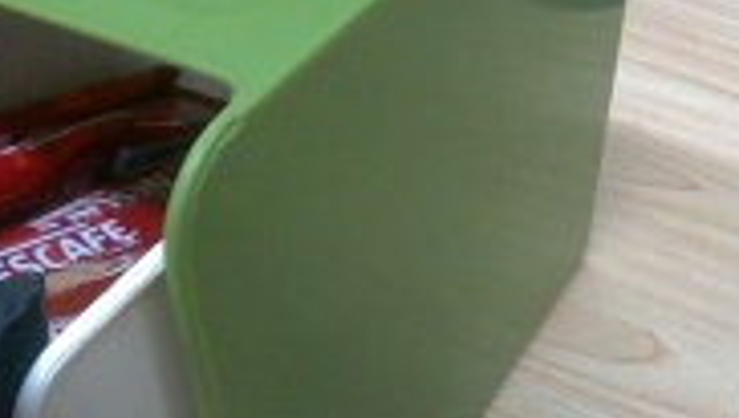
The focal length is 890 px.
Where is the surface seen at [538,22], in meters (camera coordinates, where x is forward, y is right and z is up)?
(0.154, 0.028, 0.031)

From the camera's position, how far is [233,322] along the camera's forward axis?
0.099m

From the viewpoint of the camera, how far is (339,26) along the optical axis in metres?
0.100

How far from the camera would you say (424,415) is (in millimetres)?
171

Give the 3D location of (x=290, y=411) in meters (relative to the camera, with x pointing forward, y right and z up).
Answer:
(0.120, -0.011, -0.028)

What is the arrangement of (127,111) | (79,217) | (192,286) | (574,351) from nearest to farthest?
(192,286)
(79,217)
(127,111)
(574,351)

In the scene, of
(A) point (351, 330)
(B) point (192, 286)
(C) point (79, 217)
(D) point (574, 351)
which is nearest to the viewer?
(B) point (192, 286)

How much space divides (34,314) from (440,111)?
6.9 cm

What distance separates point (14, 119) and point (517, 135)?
4.34 inches

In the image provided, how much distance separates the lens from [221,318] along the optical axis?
0.097 m

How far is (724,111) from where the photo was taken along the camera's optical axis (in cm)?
29.6

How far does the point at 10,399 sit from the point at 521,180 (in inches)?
4.69

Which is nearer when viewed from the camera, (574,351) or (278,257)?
(278,257)

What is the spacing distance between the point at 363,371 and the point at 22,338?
2.64 inches

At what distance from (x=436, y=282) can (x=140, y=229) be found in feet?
0.218

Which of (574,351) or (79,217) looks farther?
(574,351)

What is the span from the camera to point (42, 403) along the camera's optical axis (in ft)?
0.250

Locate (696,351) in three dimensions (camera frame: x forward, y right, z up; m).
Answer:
(0.224, 0.081, -0.036)

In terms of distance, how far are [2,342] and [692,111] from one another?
0.263 meters

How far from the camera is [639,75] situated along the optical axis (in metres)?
0.314

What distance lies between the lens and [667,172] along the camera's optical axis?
27.5cm

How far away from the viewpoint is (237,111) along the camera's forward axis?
8.9 cm
